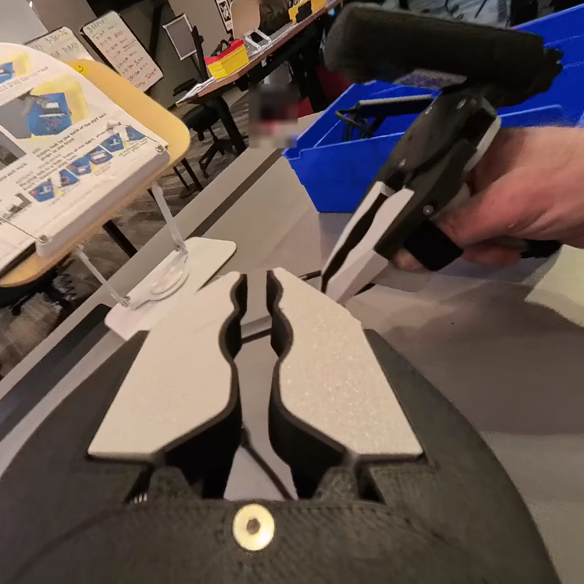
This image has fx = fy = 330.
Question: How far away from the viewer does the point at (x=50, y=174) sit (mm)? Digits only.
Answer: 392

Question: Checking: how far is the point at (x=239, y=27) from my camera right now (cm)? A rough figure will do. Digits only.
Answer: 236

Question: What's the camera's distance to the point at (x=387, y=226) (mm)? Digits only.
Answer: 212

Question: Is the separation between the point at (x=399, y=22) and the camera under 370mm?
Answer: yes

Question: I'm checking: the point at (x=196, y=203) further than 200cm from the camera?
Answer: no

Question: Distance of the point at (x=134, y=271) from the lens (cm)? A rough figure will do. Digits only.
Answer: 63

